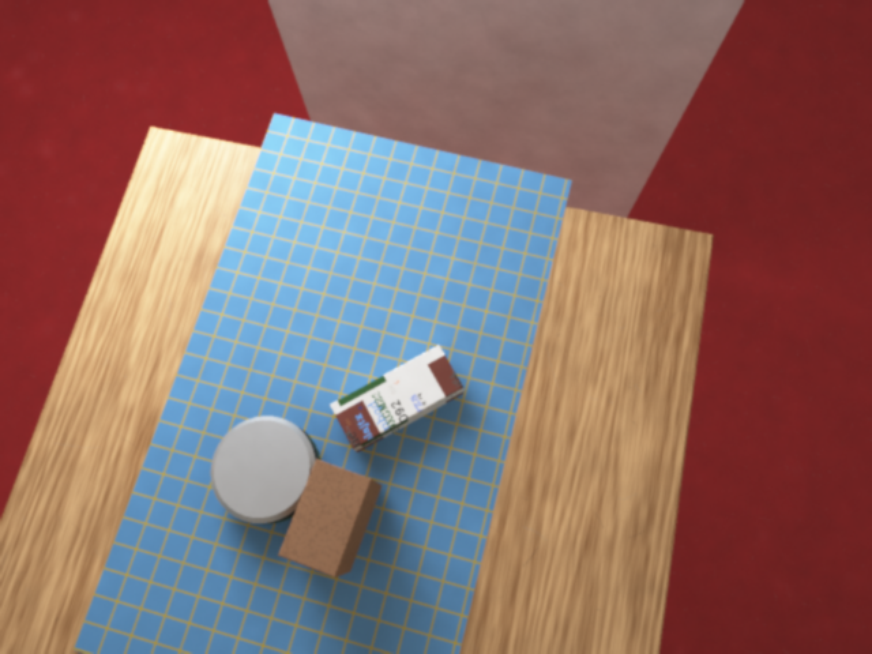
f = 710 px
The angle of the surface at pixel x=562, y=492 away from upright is 90°.
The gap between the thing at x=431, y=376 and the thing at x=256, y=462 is 28 mm.
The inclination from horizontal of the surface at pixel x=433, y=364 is 0°.
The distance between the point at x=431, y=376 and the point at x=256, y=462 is 156 mm.
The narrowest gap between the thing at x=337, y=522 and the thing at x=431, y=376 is 18 mm.
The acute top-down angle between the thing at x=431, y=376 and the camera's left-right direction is 29°.
